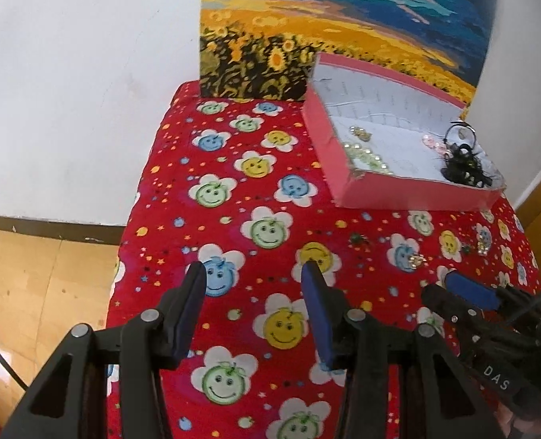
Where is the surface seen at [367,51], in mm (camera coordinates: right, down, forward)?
(141, -232, 262)

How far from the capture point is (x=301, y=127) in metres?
0.28

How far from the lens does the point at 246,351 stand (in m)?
0.14

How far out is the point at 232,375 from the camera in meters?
0.13

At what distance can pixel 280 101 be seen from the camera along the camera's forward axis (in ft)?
1.04

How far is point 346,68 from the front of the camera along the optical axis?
0.24 metres

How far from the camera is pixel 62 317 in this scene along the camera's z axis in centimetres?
53.2

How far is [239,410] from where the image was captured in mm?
113

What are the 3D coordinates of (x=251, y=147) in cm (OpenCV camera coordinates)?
(-1.9, -7.4, 24.4)

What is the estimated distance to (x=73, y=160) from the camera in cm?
41.0

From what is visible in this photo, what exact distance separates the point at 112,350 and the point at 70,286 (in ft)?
2.75

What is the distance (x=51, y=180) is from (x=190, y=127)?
522mm

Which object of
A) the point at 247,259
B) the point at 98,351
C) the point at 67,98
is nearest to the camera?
the point at 98,351

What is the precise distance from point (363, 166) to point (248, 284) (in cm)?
17.3

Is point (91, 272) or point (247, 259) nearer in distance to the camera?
point (247, 259)

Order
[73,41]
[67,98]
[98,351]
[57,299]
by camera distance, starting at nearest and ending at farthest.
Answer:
[98,351] < [73,41] < [67,98] < [57,299]

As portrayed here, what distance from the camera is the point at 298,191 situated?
21.7 cm

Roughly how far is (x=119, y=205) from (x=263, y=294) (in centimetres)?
55.4

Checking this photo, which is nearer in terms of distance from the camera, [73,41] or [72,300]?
[73,41]

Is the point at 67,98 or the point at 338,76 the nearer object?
the point at 338,76

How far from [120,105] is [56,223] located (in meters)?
0.57

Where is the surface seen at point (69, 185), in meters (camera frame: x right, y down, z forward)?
(-0.519, -0.082, 0.470)

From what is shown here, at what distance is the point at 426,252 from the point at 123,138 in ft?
1.67
